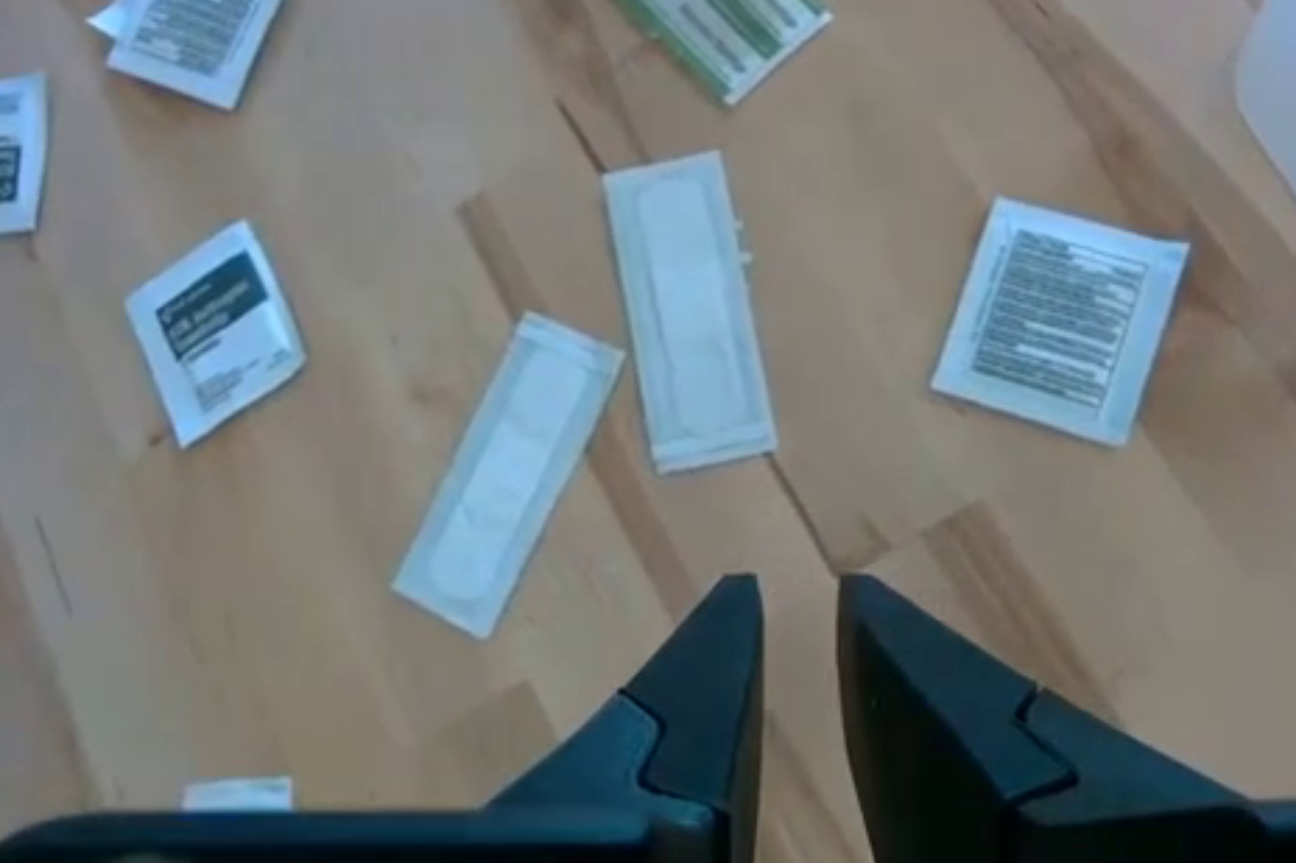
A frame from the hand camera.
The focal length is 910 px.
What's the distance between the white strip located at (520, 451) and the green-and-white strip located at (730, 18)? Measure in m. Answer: Approximately 0.142 m
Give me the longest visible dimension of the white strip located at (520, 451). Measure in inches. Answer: Approximately 3.5 in
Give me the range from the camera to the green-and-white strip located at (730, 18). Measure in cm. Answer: Approximately 26.8 cm
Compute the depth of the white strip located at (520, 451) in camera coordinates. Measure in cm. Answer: Approximately 26.0 cm
